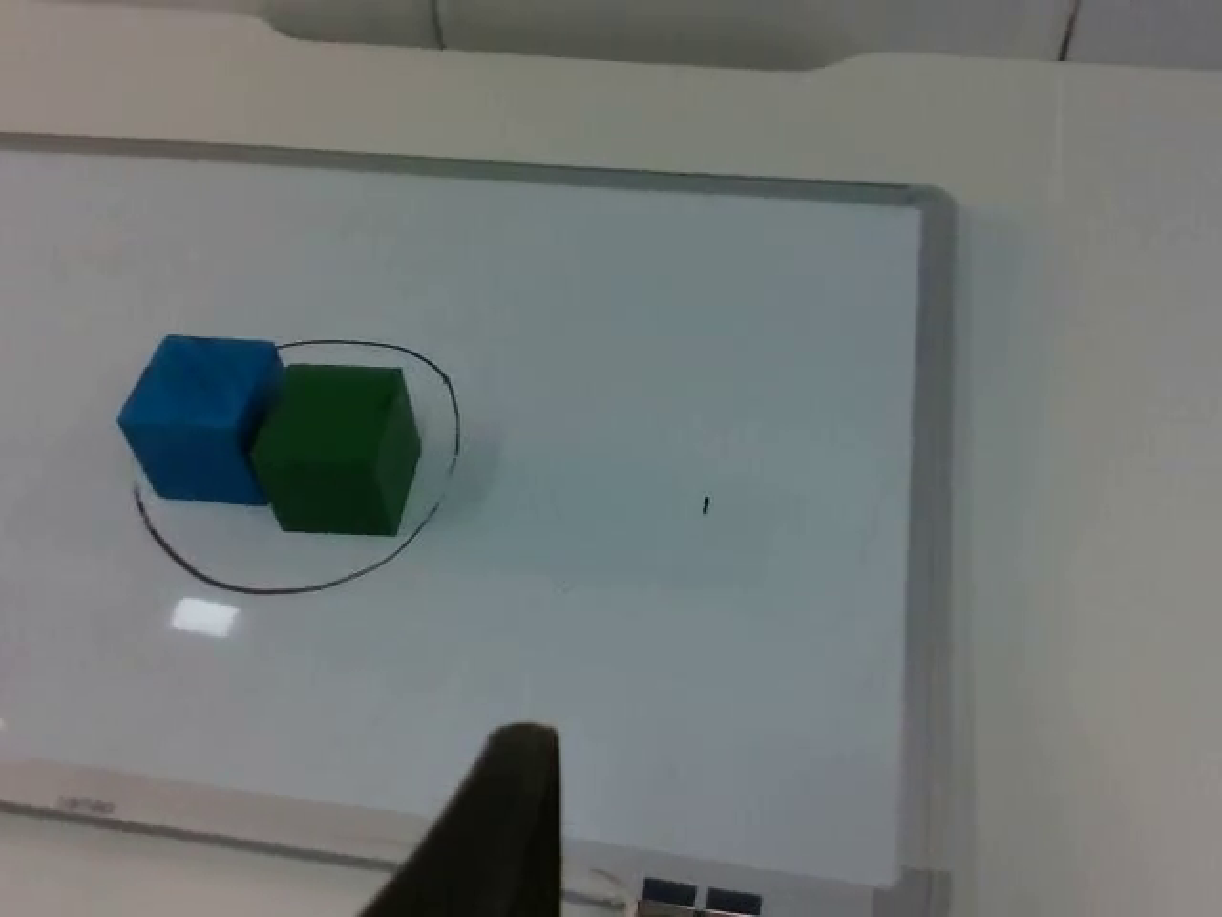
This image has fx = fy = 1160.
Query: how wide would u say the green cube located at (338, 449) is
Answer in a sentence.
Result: It's about 7cm across.
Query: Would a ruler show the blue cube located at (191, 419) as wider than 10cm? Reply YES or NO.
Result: NO
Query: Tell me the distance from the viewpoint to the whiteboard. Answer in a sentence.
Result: It's about 48cm away.
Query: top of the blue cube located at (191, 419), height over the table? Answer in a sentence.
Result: Its top is 6cm up.
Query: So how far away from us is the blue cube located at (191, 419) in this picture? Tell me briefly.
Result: Maybe 46cm.
